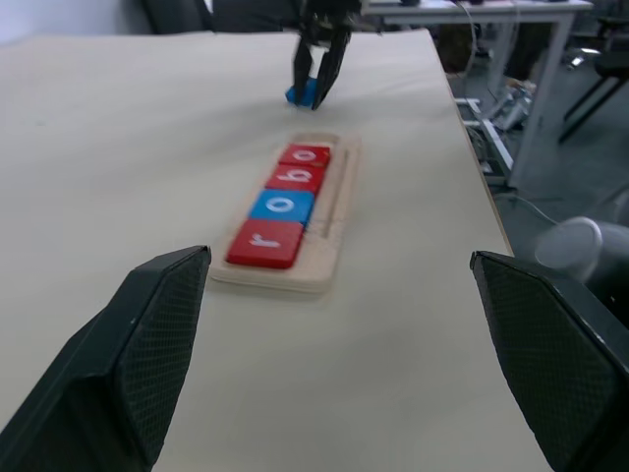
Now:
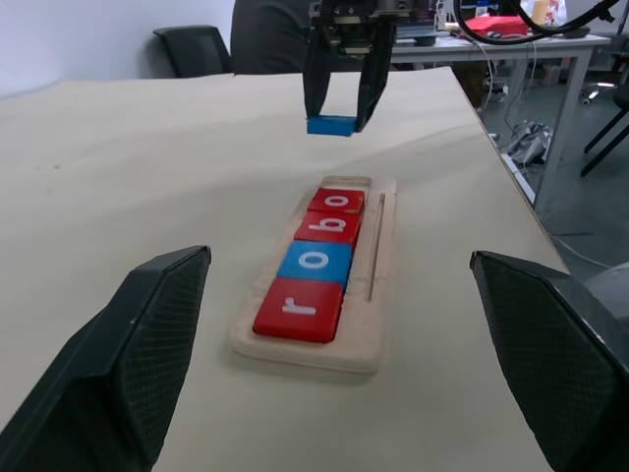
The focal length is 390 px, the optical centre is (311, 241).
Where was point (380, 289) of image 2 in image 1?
[336, 228]
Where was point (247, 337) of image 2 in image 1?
[220, 266]
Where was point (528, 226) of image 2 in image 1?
[474, 180]
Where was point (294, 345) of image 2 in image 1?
[259, 271]
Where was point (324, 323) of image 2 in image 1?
[285, 253]
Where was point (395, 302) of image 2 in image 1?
[349, 240]
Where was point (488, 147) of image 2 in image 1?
[452, 110]
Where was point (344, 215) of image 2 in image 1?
[310, 168]
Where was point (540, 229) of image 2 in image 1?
[484, 183]
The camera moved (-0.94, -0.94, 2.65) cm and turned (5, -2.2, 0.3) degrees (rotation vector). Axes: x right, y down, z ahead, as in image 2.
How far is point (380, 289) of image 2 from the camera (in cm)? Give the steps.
In image 1: (336, 228)
Lens distortion: small
Without the rotation = (336, 228) rotated by (-5, 2.2, -0.3) degrees = (351, 262)
Disparity in x = 351 - 380 = -29 px
Pixels from centre = 351 - 311 = 40 px
Depth = (focal length · move right - pixels from centre · move ahead) / disparity = (390 · (-0.94) - 40 · 2.65) / (-29) = (-366.6 - 106) / (-29) = -472.6 / (-29) = 16.3 cm
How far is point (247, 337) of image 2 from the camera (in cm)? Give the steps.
In image 1: (220, 266)
Lens distortion: small
Without the rotation = (220, 266) rotated by (-5, 2.2, -0.3) degrees = (235, 301)
Disparity in y = 301 - 337 = -36 px
Pixels from centre = 301 - 241 = 60 px
Depth = (focal length · move down - pixels from centre · move ahead) / disparity = (390 · (-0.94) - 60 · 2.65) / (-36) = (-366.6 - 159) / (-36) = -525.6 / (-36) = 14.6 cm
